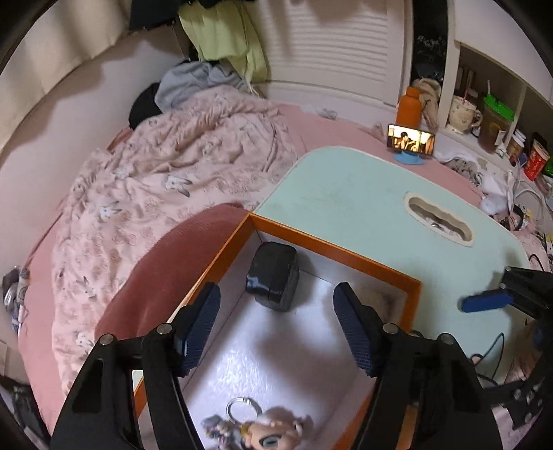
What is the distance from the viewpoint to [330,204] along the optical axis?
0.713 ft

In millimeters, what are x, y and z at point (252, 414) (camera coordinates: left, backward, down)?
(20, -128, 150)

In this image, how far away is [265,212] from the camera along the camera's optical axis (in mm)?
219

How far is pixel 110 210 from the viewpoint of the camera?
0.378m

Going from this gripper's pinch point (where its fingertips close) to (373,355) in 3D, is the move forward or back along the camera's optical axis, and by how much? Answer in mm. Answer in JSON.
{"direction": "back", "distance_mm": 68}

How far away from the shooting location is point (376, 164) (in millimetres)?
242

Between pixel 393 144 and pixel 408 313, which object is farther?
pixel 393 144

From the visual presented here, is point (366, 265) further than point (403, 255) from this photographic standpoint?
No

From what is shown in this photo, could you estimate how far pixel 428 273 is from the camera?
167 mm

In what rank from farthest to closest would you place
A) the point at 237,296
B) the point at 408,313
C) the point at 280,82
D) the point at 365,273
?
1. the point at 280,82
2. the point at 237,296
3. the point at 365,273
4. the point at 408,313

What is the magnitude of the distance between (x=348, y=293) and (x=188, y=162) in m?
0.593

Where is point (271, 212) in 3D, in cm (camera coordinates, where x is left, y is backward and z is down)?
(0.5, -21.8, -2.1)

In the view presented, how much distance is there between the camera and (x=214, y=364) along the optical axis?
153 millimetres

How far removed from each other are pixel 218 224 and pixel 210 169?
10.44 inches

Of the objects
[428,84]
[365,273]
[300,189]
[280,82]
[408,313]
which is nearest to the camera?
[408,313]

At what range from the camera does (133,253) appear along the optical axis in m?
0.383

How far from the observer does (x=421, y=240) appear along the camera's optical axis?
185 millimetres

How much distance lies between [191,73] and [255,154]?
0.672 meters

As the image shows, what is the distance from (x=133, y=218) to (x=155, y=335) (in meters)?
0.442

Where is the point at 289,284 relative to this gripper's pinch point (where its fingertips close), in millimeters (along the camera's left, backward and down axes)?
(-9, -7, -1)

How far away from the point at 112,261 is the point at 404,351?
1.685 ft

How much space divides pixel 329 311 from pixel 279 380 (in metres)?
0.071

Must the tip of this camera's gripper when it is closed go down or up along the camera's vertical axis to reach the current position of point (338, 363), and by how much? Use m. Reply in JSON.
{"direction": "down", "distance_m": 0.069}

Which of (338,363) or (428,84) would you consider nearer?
(338,363)

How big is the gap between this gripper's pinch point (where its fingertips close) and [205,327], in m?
0.056

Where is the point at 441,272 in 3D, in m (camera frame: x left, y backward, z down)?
(-0.167, -0.164, 0.040)

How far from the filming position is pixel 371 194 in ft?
0.723
